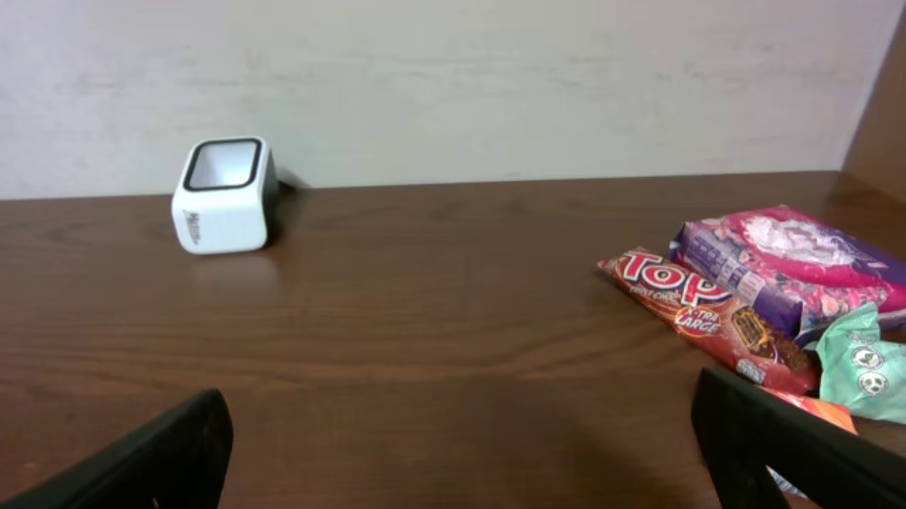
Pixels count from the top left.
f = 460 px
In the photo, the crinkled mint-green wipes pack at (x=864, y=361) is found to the right of the gripper.
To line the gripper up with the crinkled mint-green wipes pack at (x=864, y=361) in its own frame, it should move 24 centimetres right and 10 centimetres down.
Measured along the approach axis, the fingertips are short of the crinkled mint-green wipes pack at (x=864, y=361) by 15 centimetres.
